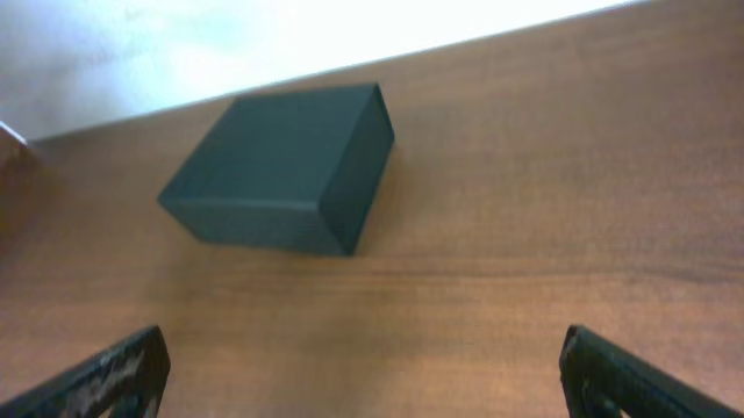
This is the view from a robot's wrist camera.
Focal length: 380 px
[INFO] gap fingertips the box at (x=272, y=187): 278 millimeters
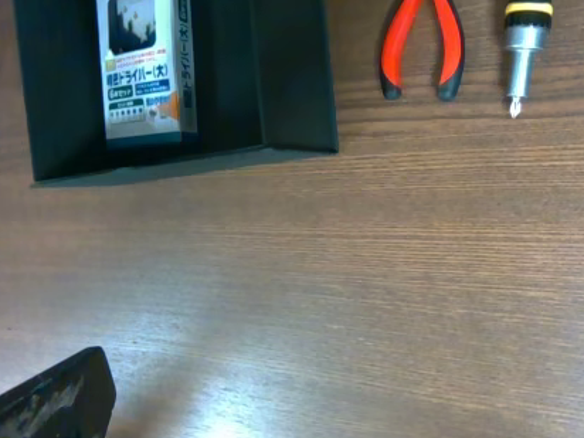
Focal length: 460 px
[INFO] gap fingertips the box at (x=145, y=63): 325 millimeters
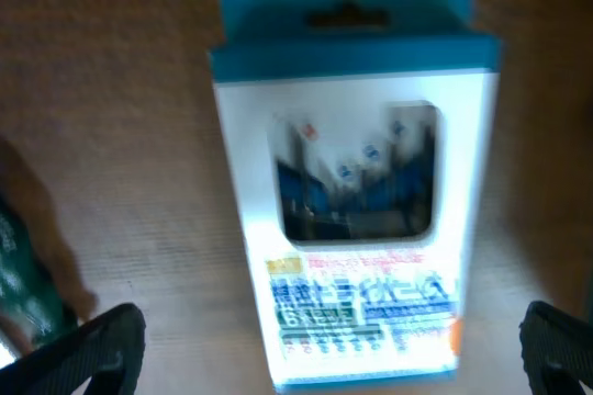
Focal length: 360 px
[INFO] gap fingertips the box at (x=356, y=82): 65 millimeters
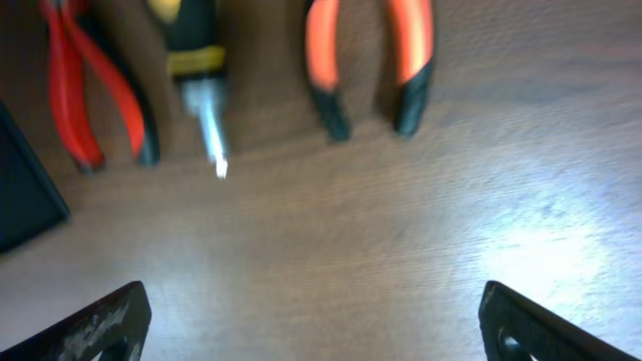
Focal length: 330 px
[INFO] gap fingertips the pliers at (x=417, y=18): 111 millimeters
